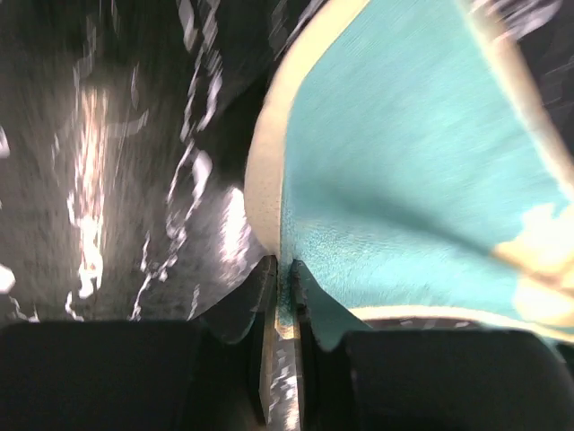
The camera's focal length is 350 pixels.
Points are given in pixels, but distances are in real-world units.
[request] How far off is the point at <371, 269> from the point at <409, 201>?
[reply] Roughly 54mm in a straight line.
[request] Estimate how far from the lens the point at <106, 25> is.
[reply] 159mm from the camera.
[request] I'd like to know how much farther the point at <371, 269> is than the point at <276, 148> from where the camera is.
[reply] It's 49mm farther away.
[request] Compare the point at <256, 332> with the point at <212, 249>: which one is closer to the camera?
[reply] The point at <256, 332> is the nearer one.
[request] Give the depth of the point at <220, 284> relative to the camera.
[reply] I'd estimate 234mm.
